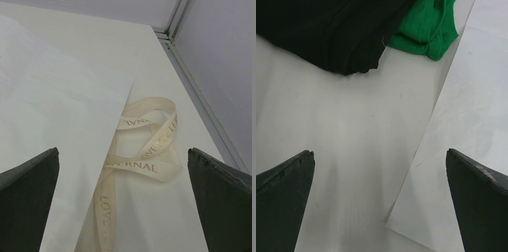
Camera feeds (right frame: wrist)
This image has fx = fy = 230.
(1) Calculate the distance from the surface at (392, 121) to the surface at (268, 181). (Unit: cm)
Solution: 14.3cm
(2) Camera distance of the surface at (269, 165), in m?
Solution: 0.195m
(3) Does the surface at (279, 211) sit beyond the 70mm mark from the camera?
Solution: yep
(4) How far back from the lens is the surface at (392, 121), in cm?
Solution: 22.0cm
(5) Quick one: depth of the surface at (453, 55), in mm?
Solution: 262mm
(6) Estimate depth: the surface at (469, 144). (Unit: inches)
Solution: 8.3in
